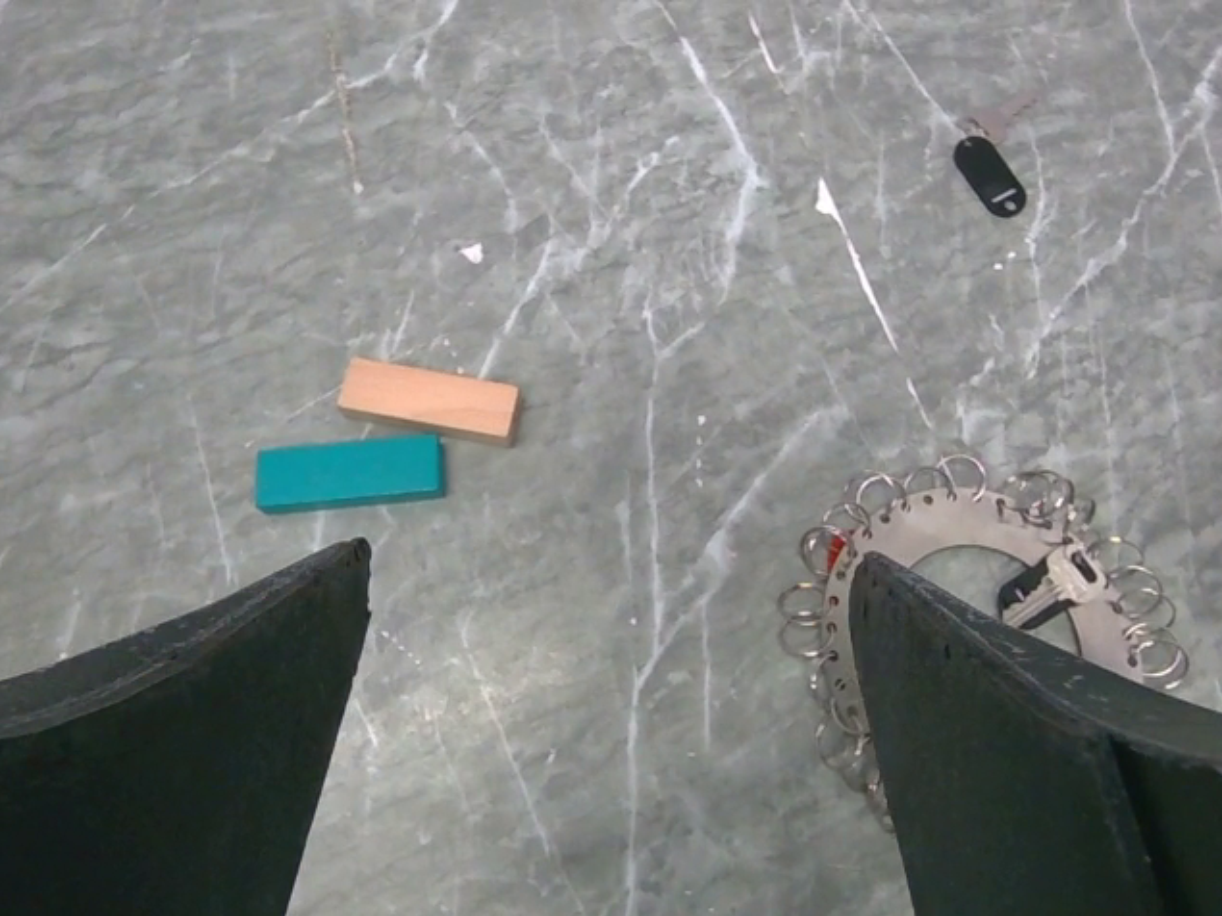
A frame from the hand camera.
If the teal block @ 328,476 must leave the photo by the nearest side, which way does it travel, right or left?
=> left
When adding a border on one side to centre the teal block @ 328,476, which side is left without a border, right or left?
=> right
